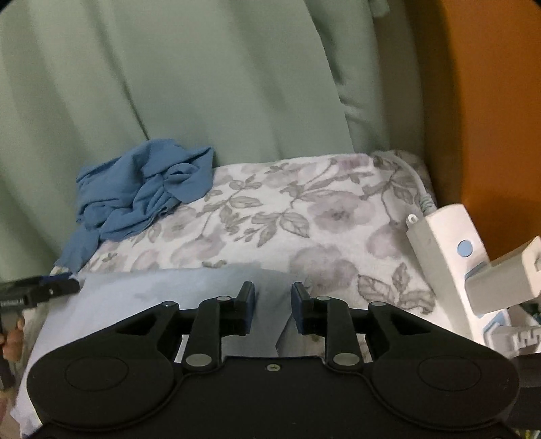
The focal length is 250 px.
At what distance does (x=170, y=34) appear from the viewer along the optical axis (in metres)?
0.289

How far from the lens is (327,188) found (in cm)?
29.9

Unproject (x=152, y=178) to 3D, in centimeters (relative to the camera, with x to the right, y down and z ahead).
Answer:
(-22.2, -8.6, 42.0)

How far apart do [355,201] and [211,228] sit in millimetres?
174

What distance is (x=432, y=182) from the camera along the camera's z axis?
0.259 meters

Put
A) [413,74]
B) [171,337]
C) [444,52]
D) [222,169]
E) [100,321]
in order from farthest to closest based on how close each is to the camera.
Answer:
[222,169]
[413,74]
[100,321]
[444,52]
[171,337]

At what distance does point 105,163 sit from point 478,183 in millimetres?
580

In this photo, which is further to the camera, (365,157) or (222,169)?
(222,169)

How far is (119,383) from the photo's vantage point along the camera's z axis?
4.1 cm

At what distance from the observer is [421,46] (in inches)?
7.38

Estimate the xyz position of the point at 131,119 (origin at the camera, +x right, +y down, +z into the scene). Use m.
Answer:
(-0.301, -0.225, 0.439)

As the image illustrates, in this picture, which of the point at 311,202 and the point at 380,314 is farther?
the point at 311,202

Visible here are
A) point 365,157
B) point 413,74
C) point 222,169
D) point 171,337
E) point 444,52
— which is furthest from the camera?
point 222,169

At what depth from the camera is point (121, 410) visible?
0.108ft

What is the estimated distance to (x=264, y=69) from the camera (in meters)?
0.307

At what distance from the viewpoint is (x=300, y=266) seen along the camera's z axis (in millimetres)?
217

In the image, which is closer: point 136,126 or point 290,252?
point 290,252

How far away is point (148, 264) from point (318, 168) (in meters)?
0.257

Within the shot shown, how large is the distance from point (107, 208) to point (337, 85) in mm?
426

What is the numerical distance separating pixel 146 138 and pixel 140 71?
0.515ft

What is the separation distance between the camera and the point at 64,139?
1.436 feet

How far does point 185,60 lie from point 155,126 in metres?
0.167

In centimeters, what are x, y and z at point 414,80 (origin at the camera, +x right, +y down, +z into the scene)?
(18.0, -18.6, 24.7)
